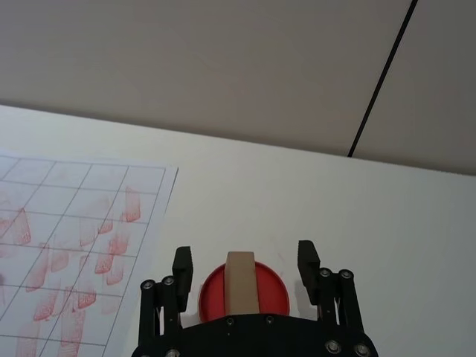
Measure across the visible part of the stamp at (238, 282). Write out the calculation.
Real size ≈ 2.0 cm
Opposite edges: (225, 283), (256, 281)
Apparent size = √((256 - 225)² + (283 - 281)²) = 31 px
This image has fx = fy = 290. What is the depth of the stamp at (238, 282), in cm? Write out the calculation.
Depth = focal length · real size / apparent size = 290 · 2.0 / 31 = 18.7 cm
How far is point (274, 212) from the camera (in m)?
0.272
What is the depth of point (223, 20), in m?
0.247
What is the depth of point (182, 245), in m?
0.250
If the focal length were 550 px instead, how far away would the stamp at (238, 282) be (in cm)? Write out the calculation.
Depth = focal length · real size / apparent size = 550 · 2.0 / 31 = 35.5 cm
